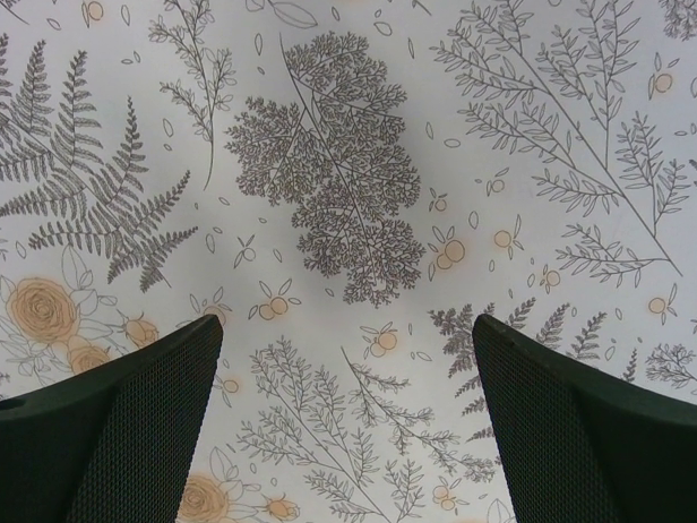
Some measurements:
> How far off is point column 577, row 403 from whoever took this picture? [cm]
Approximately 8.0 centimeters.
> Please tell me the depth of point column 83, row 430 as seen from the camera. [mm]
Approximately 73 millimeters.
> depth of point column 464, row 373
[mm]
Approximately 241 millimeters.
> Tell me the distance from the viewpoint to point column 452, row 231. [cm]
Approximately 22.1 centimeters.
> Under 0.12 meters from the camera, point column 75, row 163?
No.
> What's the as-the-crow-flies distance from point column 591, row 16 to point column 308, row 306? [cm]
Approximately 18.7 centimeters.
